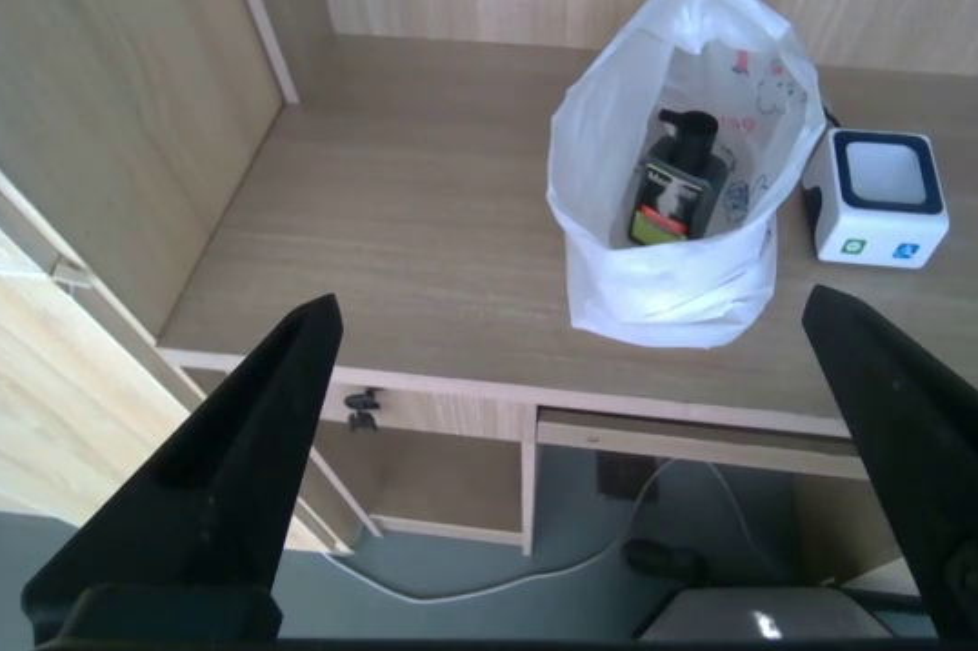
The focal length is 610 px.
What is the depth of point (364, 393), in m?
0.521
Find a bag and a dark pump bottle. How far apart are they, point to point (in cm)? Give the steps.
Bag: at (706, 53), depth ≈ 62.0 cm
Dark pump bottle: at (686, 171), depth ≈ 46.8 cm
Gap in the image plane ≈ 17.7 cm
Depth gap = 62.0 - 46.8 = 15.2 cm
Straight-line distance = sqrt(gap in the image plane^2 + depth gap^2) = sqrt(17.7^2 + 15.2^2) = 23.3 cm
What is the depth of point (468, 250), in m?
0.553
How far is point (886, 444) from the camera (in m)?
0.102
